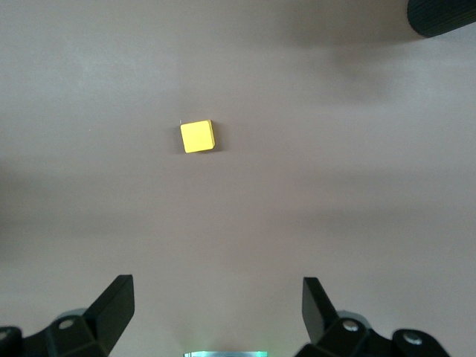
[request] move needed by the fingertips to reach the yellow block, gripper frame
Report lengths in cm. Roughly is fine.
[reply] 6 cm left, 10 cm up, 34 cm forward
